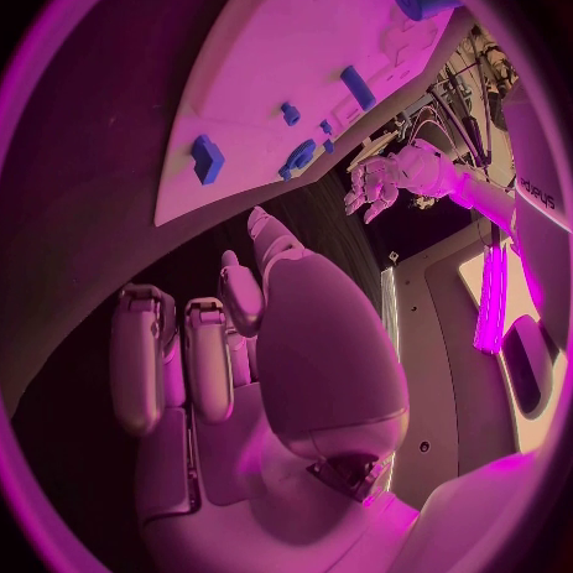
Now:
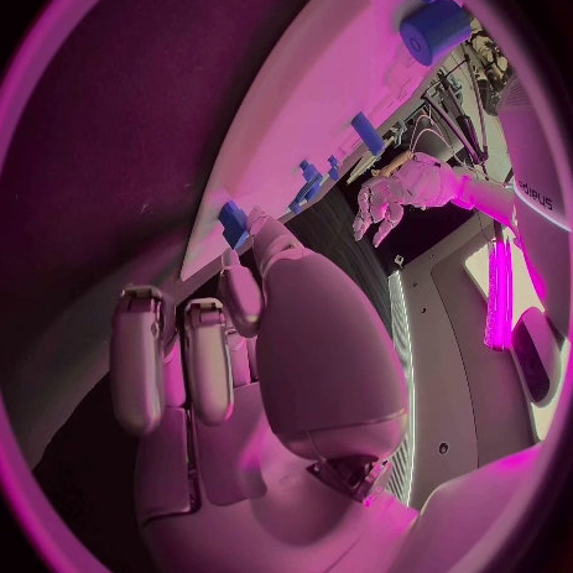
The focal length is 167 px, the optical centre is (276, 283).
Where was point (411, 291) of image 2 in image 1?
[403, 288]
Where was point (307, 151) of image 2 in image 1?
[291, 92]
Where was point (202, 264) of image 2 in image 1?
[178, 212]
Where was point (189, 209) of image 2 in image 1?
[160, 138]
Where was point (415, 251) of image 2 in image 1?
[410, 250]
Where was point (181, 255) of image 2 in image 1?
[153, 194]
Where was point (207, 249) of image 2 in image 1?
[181, 193]
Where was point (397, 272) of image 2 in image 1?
[391, 269]
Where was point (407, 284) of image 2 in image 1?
[400, 281]
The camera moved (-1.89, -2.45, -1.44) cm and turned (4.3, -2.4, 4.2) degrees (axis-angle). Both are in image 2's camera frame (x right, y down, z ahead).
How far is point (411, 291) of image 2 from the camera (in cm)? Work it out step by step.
In image 1: (403, 288)
Lens distortion: too large to triangulate
Depth ≈ 187.8 cm
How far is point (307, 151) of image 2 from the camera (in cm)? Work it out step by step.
In image 1: (291, 92)
Lens distortion: too large to triangulate
Depth ≈ 11.8 cm
